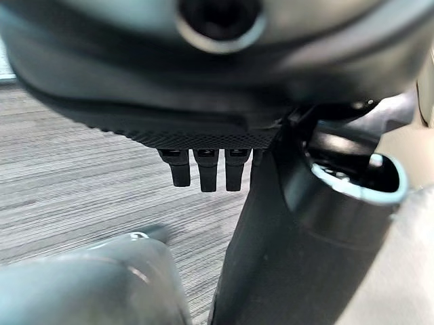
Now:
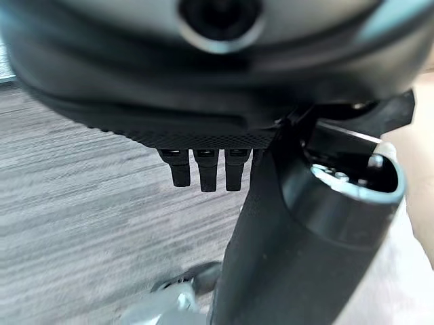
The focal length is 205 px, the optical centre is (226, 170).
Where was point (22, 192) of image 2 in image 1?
[78, 197]
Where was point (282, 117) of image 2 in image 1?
on the gripper
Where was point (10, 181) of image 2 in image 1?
[64, 185]
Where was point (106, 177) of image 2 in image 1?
[163, 183]
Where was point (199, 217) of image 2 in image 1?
hidden
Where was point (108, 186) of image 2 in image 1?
[165, 192]
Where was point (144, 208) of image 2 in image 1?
[199, 215]
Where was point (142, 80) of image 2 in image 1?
on the gripper
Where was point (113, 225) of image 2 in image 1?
[172, 231]
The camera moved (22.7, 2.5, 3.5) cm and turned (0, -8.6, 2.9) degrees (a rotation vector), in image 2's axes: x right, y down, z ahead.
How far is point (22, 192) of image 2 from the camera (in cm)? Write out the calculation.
Match in image 1: (78, 197)
Lens distortion: small
Corrected for the turn = (78, 197) rotated by (0, 8.6, -2.9) degrees = (122, 201)
Disparity in x = 122 - 22 = 100 px
Pixels from centre = 122 - 226 = -104 px
Depth = (focal length * move right - pixels from centre * move ahead) / disparity = (205 * 22.7 - (-104) * 3.5) / 100 = (4653.5 - (-364)) / 100 = 5017.5 / 100 = 50.2 cm
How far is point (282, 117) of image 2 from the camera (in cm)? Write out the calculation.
Match in image 1: it moves with the camera, so can't triangulate
Depth by eye ~ 6.1 cm
